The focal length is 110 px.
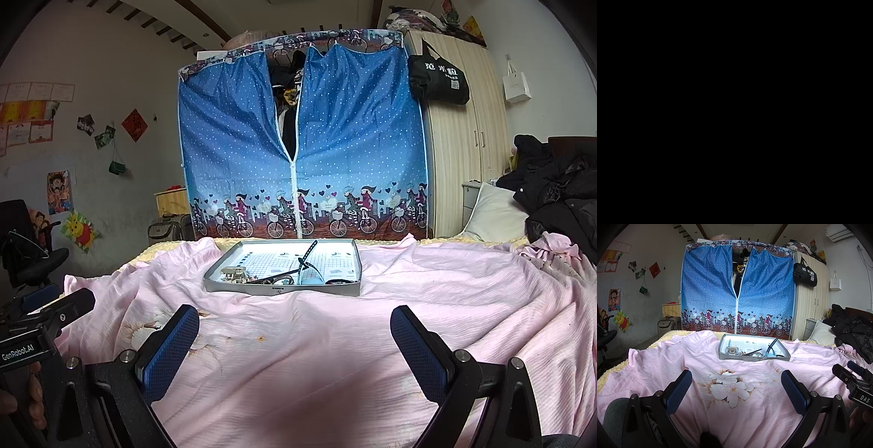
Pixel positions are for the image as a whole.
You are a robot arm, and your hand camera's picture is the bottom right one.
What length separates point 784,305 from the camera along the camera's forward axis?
1193mm

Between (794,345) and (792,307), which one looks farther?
(792,307)

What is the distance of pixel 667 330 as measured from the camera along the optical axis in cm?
122.3

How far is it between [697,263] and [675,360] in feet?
4.37

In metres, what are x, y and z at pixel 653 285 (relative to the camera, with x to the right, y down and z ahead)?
(-1.863, -1.250, 1.606)

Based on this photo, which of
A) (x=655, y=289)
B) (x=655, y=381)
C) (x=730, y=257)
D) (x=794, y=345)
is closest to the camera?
(x=655, y=381)

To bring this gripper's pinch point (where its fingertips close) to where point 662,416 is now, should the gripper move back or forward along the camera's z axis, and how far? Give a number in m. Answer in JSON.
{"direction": "back", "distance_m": 0.091}

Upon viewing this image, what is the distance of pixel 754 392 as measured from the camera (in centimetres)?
25.0

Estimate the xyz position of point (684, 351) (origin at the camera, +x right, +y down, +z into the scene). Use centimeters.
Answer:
(-20.2, 4.7, 38.2)

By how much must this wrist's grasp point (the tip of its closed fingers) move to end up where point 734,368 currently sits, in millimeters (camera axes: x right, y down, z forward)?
(-6, 76, 276)

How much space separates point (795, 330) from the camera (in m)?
1.36

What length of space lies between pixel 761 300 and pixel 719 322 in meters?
0.58

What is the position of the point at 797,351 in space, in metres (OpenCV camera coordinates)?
(0.355, 0.062, 0.533)

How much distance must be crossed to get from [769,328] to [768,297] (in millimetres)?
387

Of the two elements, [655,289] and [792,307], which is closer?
[792,307]

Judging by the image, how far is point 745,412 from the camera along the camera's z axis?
19.4cm

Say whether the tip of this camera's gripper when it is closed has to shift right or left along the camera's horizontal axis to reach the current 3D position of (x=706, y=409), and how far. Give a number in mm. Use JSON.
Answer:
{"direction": "left", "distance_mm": 60}

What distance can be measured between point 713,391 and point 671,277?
2.99 m

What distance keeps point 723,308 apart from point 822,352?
1.10 m

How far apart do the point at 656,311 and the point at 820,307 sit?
3291 millimetres

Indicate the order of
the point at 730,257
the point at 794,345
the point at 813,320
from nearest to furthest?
the point at 794,345 < the point at 730,257 < the point at 813,320

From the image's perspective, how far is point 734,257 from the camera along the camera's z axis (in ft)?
3.47

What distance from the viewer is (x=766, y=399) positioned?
0.754 ft

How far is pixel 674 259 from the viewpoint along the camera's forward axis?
1840mm

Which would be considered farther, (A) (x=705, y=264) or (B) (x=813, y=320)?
(B) (x=813, y=320)

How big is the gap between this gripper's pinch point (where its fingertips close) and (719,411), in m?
0.13

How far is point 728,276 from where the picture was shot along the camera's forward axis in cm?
111.4
